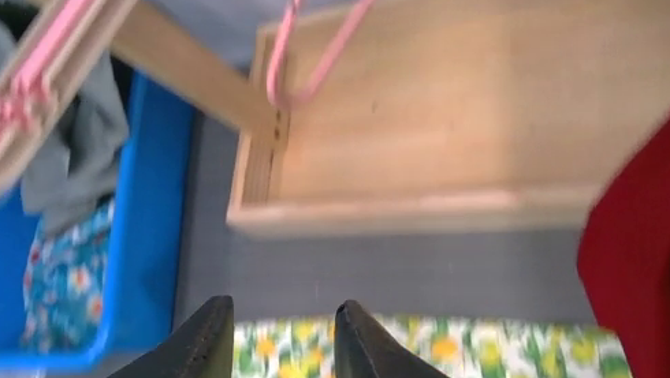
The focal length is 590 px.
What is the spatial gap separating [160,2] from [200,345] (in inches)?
25.96

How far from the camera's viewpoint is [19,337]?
732mm

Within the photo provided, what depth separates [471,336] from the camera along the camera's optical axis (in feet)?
1.670

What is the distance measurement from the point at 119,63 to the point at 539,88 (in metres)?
0.419

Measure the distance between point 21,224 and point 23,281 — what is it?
3.10 inches

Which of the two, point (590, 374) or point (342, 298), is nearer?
point (590, 374)

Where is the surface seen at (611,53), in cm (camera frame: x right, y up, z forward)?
(24.2, 11.8, 54.9)

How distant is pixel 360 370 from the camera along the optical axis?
0.097m

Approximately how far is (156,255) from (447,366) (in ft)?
1.083

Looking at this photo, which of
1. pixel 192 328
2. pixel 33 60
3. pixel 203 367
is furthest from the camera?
pixel 33 60

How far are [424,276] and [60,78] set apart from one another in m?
0.371

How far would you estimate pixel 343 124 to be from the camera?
2.123ft

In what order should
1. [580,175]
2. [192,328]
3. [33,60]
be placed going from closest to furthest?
[192,328], [33,60], [580,175]

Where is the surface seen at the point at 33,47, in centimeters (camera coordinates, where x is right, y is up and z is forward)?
(-14.6, 6.9, 28.2)

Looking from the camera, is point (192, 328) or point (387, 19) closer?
point (192, 328)

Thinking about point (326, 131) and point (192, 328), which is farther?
point (326, 131)

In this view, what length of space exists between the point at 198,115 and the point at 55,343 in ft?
1.099

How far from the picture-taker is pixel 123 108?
0.624 meters

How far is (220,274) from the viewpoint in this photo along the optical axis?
2.139 feet

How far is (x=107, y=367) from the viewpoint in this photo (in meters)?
0.673

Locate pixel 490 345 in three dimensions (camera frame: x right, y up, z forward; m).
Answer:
(0.131, -0.134, 0.501)

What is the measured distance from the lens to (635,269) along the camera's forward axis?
0.779 ft

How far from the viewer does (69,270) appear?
2.313ft
